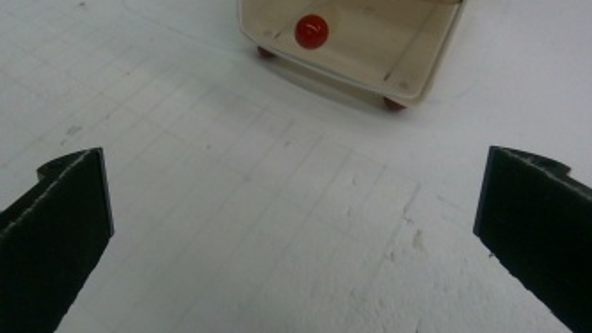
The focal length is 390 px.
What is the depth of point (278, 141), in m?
0.221
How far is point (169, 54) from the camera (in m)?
0.275
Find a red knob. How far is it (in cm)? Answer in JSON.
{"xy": [310, 31], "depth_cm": 19.3}
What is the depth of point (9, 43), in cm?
28.7
